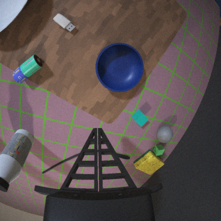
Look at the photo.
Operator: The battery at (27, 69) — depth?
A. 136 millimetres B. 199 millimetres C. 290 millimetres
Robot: A
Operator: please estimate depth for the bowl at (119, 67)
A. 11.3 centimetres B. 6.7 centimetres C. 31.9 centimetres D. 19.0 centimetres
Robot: D
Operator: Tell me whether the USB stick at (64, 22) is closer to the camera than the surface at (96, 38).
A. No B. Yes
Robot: B
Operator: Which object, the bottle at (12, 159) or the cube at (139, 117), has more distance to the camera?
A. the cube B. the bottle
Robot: A
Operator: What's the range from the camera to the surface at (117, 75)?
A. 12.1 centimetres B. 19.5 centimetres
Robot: B
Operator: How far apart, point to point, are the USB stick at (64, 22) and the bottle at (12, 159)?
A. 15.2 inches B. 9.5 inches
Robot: B
